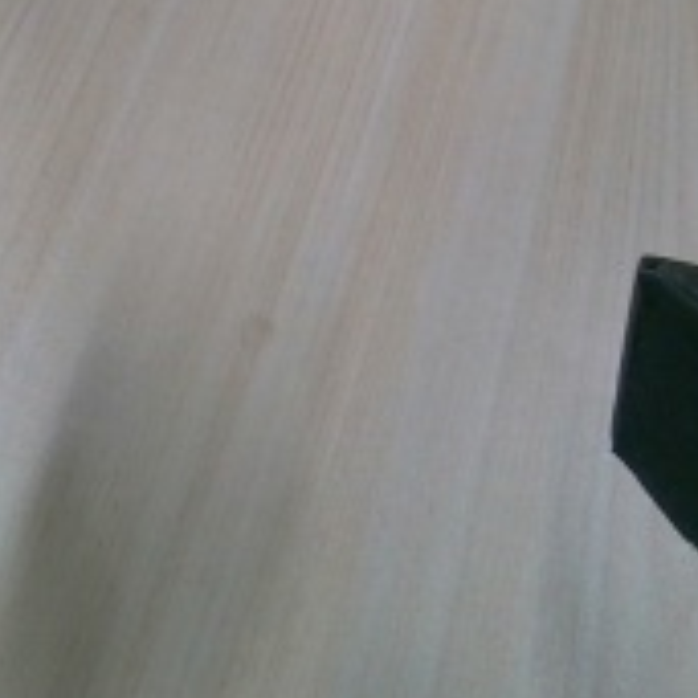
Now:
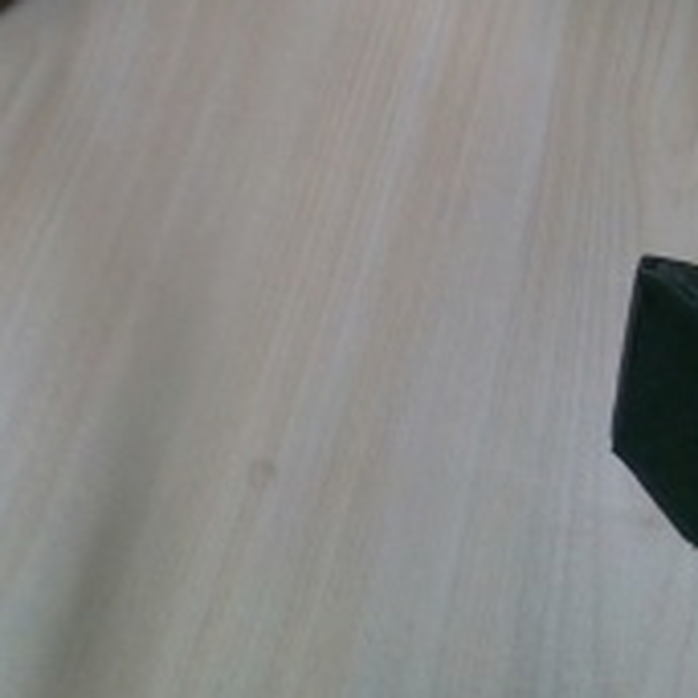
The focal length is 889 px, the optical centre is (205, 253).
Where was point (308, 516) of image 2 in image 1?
[309, 383]
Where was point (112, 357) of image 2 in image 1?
[79, 200]
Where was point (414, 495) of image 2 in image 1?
[435, 362]
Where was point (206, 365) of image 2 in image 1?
[189, 211]
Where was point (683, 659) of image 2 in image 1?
out of view
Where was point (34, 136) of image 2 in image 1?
out of view
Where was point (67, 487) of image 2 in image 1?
[22, 346]
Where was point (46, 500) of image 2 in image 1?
out of view
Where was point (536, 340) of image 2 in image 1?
[582, 190]
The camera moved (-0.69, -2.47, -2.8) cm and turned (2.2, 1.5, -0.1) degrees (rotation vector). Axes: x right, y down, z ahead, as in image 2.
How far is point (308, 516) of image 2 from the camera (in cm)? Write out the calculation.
In image 1: (309, 383)
Lens distortion: small
Corrected for the turn = (309, 383) rotated by (-2.2, -1.5, 0.1) degrees = (286, 418)
Parallax in y = 418 - 516 = -98 px
Pixels from centre = 418 - 253 = 165 px
Depth = (focal length × move down - pixels from centre × move ahead) / parallax = (889 × (-2.47) - 165 × (-2.8)) / (-98) = (-2195.83 - (-462)) / (-98) = -1733.83 / (-98) = 17.7 cm
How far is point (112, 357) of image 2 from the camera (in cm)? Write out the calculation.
In image 1: (79, 200)
Lens distortion: small
Corrected for the turn = (79, 200) rotated by (-2.2, -1.5, 0.1) degrees = (55, 234)
Parallax in y = 234 - 357 = -123 px
Pixels from centre = 234 - 253 = -19 px
Depth = (focal length × move down - pixels from centre × move ahead) / parallax = (889 × (-2.47) - (-19) × (-2.8)) / (-123) = (-2195.83 - 53.2) / (-123) = -2249.03 / (-123) = 18.3 cm
